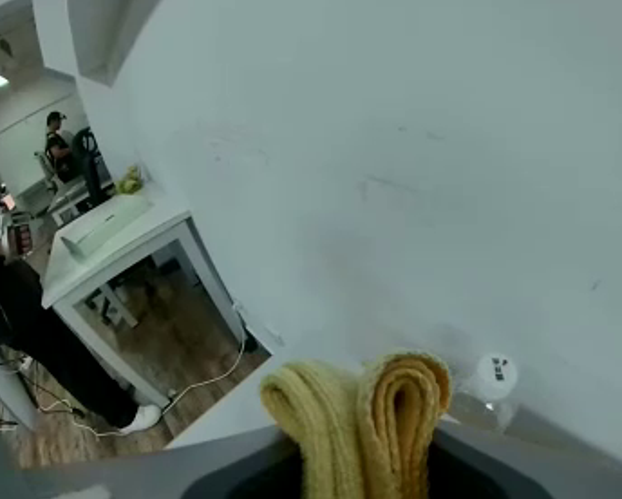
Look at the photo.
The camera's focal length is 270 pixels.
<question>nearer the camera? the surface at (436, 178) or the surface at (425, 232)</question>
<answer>The surface at (436, 178).</answer>
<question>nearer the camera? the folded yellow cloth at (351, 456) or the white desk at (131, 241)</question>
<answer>The folded yellow cloth.</answer>
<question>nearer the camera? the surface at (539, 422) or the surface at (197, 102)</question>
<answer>The surface at (539, 422).</answer>
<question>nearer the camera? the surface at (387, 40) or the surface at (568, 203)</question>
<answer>The surface at (568, 203).</answer>
